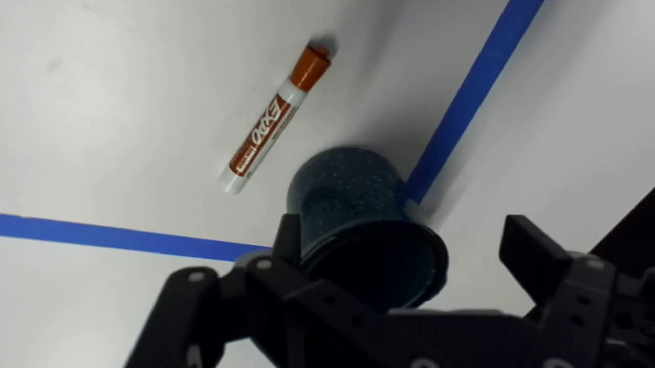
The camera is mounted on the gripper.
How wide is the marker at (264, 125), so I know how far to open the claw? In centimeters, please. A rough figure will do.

It measures about 2 centimeters.

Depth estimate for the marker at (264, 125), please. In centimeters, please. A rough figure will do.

25 centimeters from the camera.

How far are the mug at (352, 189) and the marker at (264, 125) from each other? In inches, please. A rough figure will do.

Around 3 inches, point to point.

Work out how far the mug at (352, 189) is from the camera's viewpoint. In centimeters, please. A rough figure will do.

Close to 24 centimeters.

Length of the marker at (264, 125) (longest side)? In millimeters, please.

About 125 millimeters.

